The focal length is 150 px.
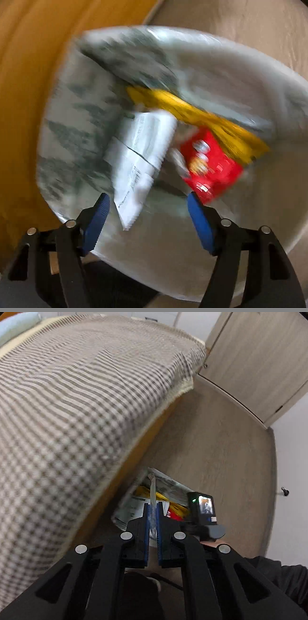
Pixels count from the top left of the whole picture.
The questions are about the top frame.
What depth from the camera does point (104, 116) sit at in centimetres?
20.3

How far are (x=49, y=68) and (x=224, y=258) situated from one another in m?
0.23

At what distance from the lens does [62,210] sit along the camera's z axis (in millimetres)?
144

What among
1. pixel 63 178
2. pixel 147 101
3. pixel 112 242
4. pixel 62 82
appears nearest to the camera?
pixel 62 82

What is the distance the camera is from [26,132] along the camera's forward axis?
0.13 meters

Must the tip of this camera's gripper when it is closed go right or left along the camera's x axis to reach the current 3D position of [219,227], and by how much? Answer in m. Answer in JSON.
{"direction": "right", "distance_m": 0.041}

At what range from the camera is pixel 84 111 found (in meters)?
0.17

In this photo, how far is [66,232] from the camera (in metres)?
0.06

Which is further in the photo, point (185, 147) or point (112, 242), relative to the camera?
point (185, 147)

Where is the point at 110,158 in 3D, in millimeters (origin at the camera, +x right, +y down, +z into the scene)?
(-77, 8, 250)

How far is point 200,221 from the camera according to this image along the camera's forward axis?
0.09m

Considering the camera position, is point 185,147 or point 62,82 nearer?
point 62,82

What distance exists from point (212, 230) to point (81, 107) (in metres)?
0.18

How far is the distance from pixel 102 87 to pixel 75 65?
0.169 feet

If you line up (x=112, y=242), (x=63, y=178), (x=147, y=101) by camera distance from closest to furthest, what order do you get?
1. (x=112, y=242)
2. (x=63, y=178)
3. (x=147, y=101)

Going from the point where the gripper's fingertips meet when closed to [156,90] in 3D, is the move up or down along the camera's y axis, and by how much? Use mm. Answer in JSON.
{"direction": "up", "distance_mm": 125}

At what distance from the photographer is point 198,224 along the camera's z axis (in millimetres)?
87

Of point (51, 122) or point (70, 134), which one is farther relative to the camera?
point (70, 134)

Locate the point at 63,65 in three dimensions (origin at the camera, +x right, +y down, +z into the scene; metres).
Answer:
(-0.092, -0.093, 0.110)

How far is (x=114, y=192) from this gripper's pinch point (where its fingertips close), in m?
0.10

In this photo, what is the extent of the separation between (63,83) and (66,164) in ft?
0.37

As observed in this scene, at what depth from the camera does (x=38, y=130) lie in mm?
149

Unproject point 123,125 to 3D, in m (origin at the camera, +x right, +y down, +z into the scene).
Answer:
(-0.050, -0.048, 0.236)

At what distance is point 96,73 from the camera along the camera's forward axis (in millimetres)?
145

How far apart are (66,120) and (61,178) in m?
0.08

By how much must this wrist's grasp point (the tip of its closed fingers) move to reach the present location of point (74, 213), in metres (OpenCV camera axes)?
(-0.094, 0.032, 0.021)

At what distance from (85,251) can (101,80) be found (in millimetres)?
176
